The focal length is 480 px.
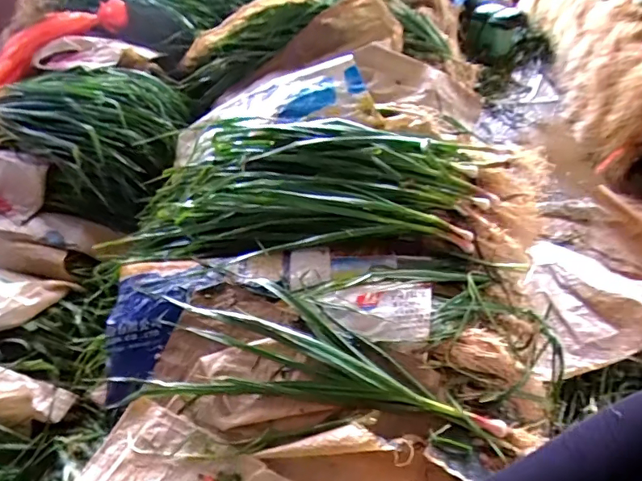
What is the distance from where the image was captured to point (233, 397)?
64.8 centimetres

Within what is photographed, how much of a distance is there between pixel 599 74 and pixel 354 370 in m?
2.30

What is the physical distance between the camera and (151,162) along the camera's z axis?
1140 mm

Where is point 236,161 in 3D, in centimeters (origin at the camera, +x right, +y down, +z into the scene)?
(-16.3, -15.1, 90.8)

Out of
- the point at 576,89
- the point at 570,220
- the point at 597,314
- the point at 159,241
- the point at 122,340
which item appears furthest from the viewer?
the point at 576,89

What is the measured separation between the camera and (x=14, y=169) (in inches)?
45.52

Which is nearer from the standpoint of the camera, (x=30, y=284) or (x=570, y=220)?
(x=30, y=284)

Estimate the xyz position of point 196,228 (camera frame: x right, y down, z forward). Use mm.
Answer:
(-230, -22, 872)

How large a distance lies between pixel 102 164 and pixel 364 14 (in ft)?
2.58

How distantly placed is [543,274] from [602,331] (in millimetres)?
243

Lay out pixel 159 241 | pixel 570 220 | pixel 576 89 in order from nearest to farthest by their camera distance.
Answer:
1. pixel 159 241
2. pixel 570 220
3. pixel 576 89

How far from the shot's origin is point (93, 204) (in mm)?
1105

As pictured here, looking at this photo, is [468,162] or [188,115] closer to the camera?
[468,162]

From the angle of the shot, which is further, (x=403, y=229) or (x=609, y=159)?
(x=609, y=159)

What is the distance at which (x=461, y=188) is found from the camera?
2.807ft

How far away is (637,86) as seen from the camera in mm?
2000

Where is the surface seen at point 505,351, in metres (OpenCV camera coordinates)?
(0.253, 0.153, 0.670)

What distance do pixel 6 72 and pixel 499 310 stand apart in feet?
4.99

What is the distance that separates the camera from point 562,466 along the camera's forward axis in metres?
0.36

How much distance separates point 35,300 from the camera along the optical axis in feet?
2.97

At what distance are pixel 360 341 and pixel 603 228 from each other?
1.59 metres

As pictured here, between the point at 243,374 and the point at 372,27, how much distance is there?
1.06m

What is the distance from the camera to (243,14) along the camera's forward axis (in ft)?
4.29
